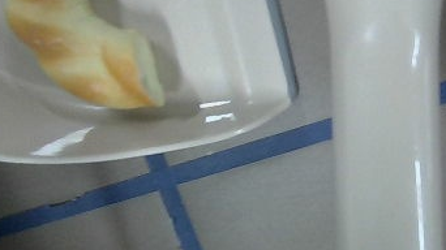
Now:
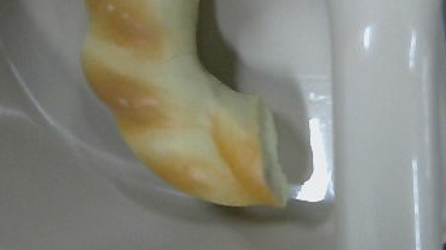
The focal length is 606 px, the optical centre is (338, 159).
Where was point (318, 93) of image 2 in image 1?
[181, 23]
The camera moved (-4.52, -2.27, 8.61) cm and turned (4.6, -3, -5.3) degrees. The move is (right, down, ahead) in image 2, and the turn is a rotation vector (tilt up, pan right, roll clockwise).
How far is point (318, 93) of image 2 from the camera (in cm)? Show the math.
Same point in image 1: (181, 23)
Lens distortion: small
With the camera's turn undone = (181, 23) rotated by (-4.6, 3, 5.3) degrees = (227, 62)
Shift in x = 227 − 318 = -91 px
Pixels from centre = 227 − 338 = -111 px
Depth = (focal length × move right − pixels from centre × move ahead) / shift = (606 × (-4.52) − (-111) × 8.61) / (-91) = (-2739.12 − (-955.71)) / (-91) = -1783.41 / (-91) = 19.6 cm
